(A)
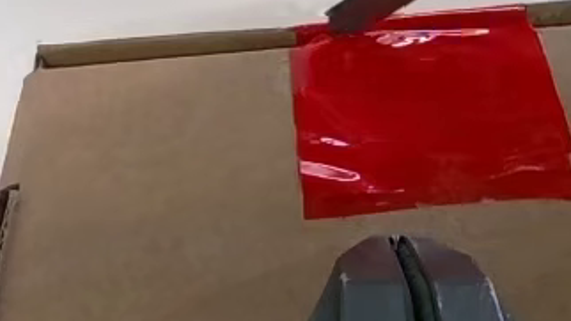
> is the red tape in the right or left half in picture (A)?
right
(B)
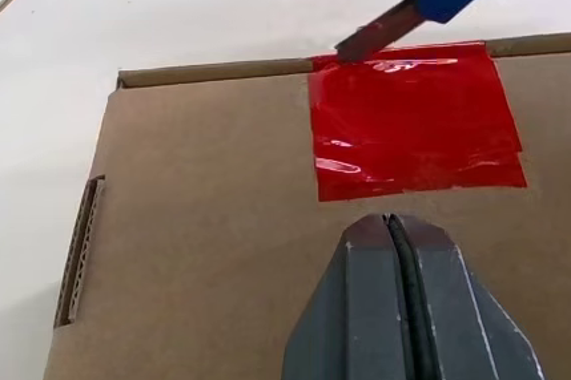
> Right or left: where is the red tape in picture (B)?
right
